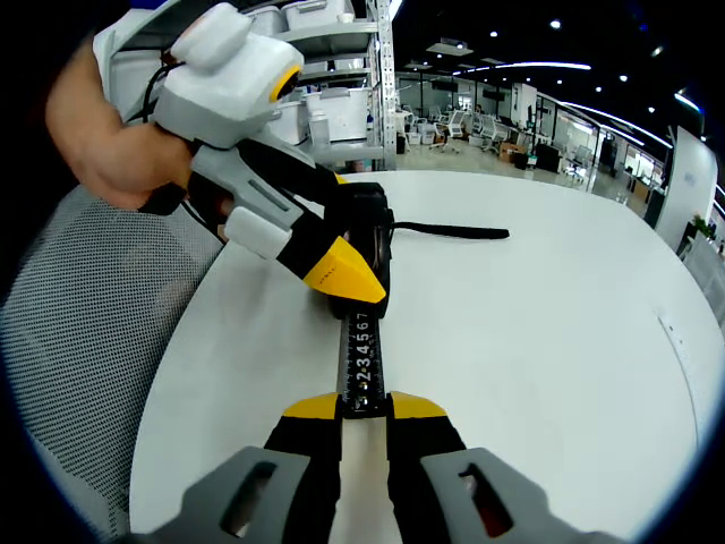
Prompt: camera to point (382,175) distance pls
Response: 17.2 inches

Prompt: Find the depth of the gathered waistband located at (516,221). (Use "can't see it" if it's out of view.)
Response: can't see it

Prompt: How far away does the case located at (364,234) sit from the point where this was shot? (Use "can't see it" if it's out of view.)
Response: 6.0 inches

